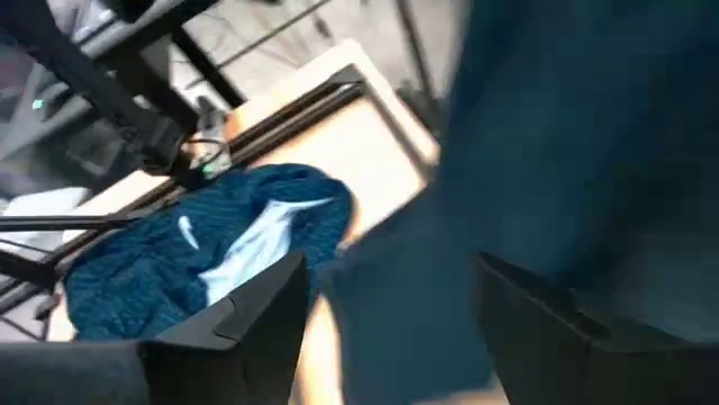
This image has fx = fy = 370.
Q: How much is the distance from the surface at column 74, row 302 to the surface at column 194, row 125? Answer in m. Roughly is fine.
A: 0.39 metres
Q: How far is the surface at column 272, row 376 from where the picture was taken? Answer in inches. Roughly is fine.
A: 3 inches
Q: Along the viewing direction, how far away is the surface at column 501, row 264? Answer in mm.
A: 91 millimetres
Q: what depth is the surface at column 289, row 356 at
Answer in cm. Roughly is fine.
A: 8 centimetres
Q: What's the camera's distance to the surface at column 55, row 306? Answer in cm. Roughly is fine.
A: 69 centimetres
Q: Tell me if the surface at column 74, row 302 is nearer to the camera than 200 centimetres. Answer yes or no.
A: Yes
